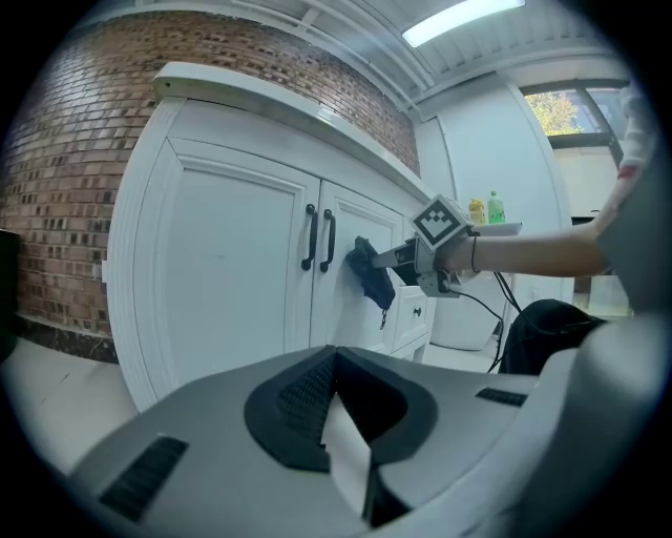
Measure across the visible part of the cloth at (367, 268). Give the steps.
Actual size ≈ 15.9 cm
Endpoints: (355, 245), (389, 308)
Size in pixels = √((389 - 355)² + (308 - 245)²) = 72 px
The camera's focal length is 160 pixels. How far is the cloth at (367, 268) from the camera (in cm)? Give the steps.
Distance from the camera = focal length × actual size / size in pixels = 160 × 15.9 / 72 = 35.3 cm
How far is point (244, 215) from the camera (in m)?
0.23
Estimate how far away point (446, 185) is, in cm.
141.8
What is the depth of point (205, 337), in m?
0.20
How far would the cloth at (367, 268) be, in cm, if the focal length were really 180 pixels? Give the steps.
Distance from the camera = focal length × actual size / size in pixels = 180 × 15.9 / 72 = 39.8 cm
